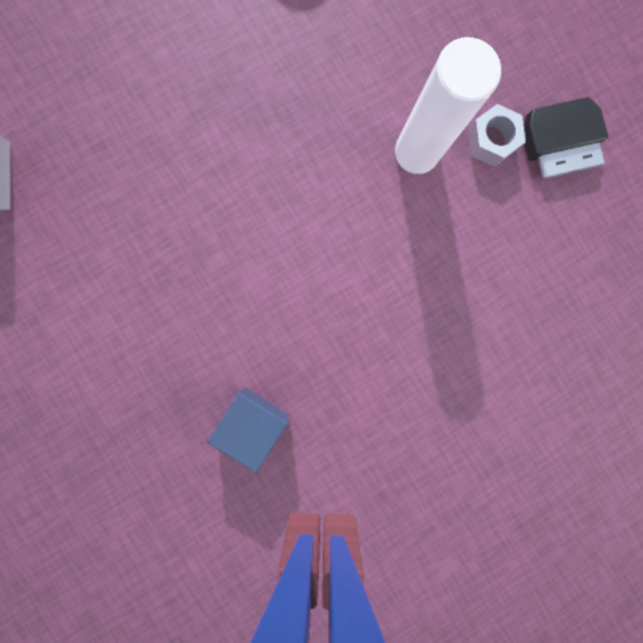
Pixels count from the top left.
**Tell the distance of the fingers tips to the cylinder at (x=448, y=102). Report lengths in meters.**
approx. 0.130 meters

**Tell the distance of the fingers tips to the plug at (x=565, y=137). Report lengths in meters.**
approx. 0.179 meters

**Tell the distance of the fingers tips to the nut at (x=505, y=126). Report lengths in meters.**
approx. 0.172 meters

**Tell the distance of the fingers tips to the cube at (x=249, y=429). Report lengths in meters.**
approx. 0.050 meters

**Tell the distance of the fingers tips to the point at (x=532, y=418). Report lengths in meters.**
approx. 0.111 meters

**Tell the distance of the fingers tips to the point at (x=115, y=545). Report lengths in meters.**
approx. 0.103 meters

